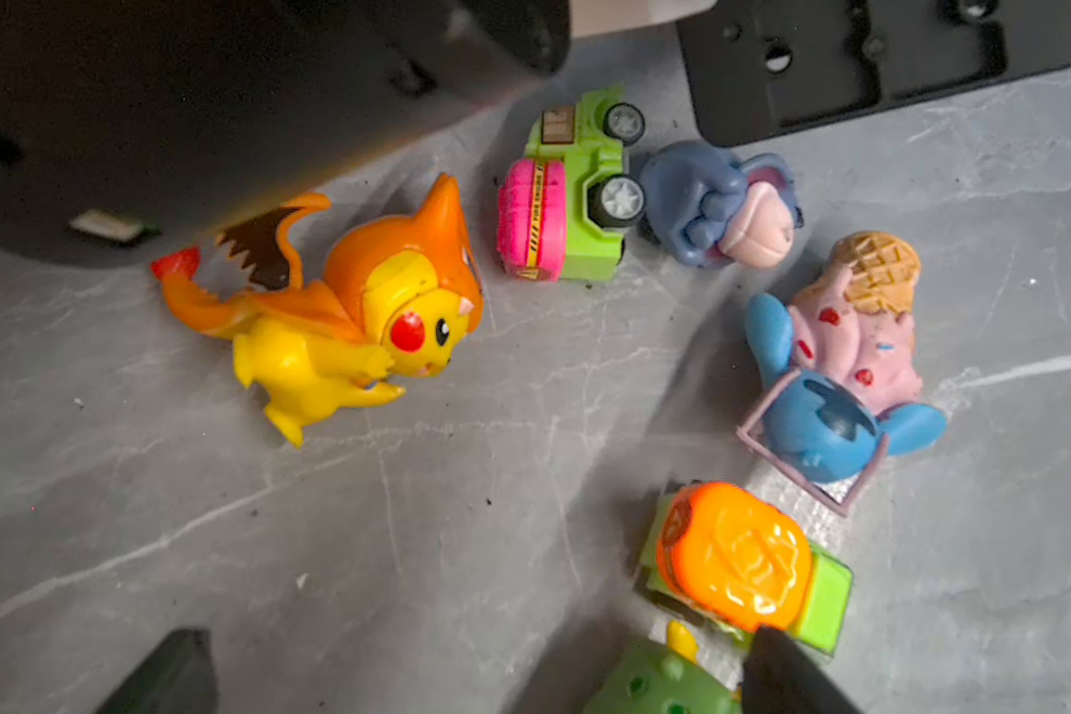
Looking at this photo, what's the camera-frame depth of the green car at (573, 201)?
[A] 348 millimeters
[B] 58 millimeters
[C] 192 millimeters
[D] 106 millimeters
C
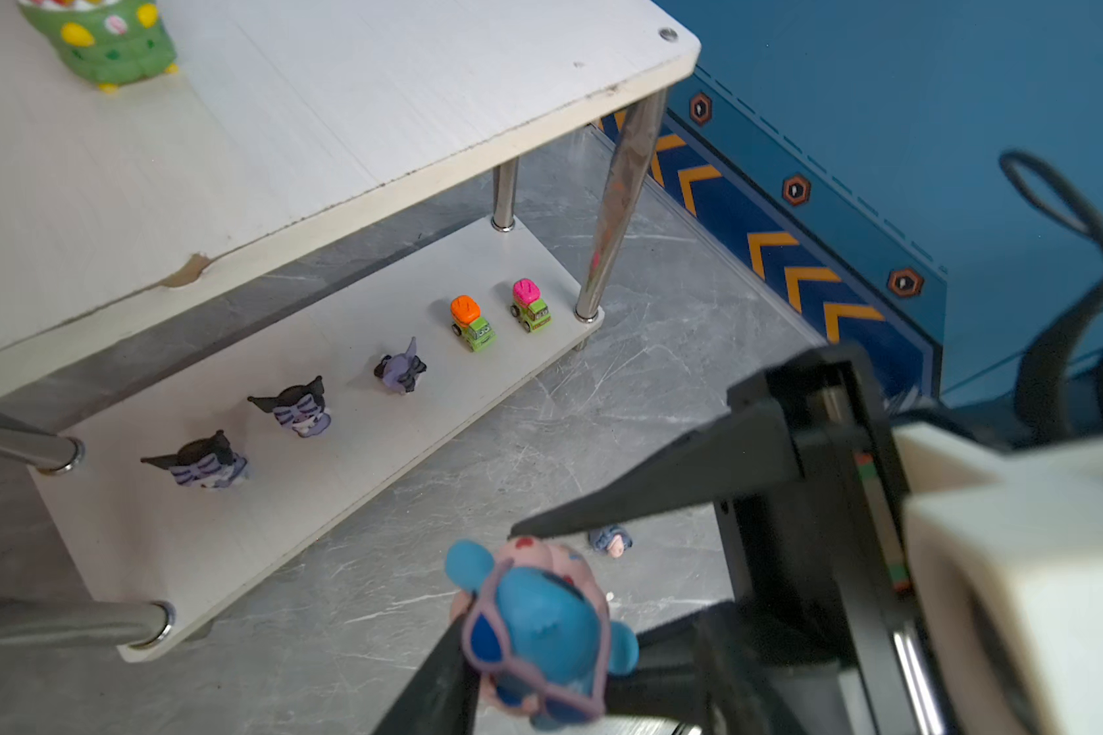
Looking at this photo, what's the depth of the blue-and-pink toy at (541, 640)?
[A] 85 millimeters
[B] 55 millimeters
A
